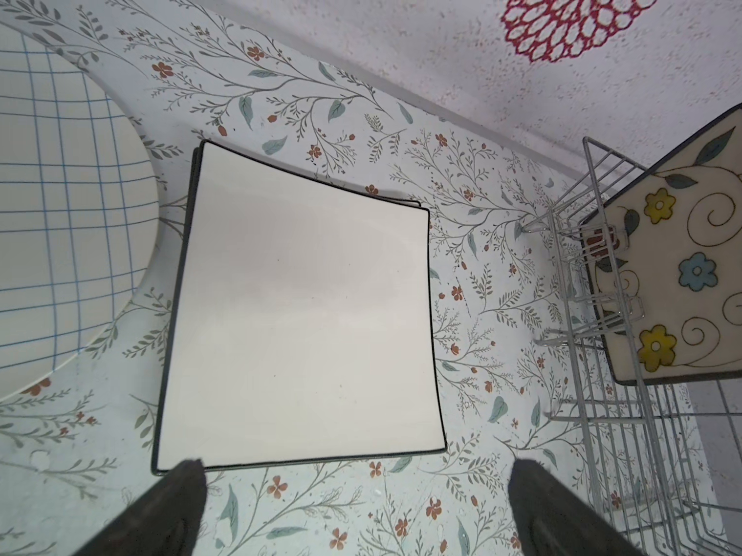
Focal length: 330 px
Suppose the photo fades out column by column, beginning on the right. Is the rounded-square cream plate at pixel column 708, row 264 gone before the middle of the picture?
yes

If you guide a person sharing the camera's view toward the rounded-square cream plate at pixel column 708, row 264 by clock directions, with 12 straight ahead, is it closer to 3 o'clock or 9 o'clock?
3 o'clock

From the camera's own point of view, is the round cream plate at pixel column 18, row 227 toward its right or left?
left

